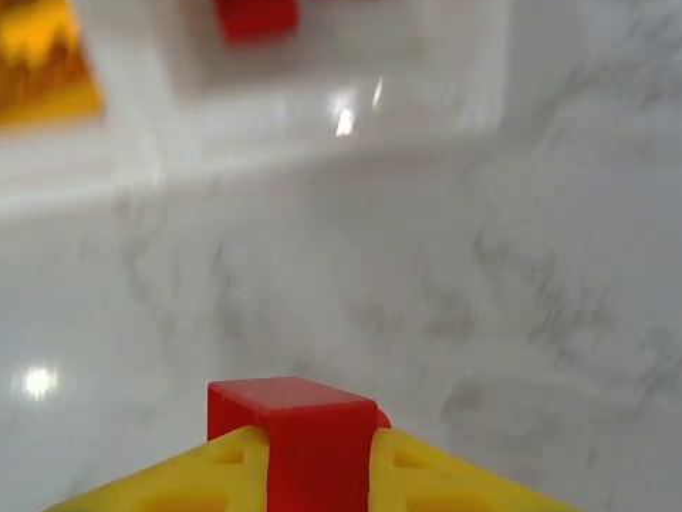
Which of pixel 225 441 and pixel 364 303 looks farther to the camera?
pixel 364 303

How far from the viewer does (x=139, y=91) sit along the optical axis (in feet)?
0.571

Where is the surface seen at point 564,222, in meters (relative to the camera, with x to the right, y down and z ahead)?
(0.086, -0.013, 0.220)

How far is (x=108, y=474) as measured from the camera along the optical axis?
203 mm

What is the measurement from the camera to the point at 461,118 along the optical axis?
197 millimetres

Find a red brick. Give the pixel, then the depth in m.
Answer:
(316, 470), 0.086 m

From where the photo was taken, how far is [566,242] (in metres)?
0.218

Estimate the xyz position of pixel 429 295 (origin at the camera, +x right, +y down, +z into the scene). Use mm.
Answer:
(33, 15, 215)

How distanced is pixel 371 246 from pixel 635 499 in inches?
5.02

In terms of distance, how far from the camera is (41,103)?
8.09 inches

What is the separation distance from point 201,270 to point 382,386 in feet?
0.272

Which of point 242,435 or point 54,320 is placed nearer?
point 242,435

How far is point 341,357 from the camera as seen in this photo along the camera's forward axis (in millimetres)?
210

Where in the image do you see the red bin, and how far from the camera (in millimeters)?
[330, 128], 192 millimeters

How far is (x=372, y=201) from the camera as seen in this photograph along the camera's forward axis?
223 mm

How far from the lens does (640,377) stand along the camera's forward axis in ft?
0.679

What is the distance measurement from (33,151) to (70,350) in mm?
78

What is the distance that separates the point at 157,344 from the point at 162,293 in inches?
0.78

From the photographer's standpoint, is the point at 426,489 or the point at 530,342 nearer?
the point at 426,489
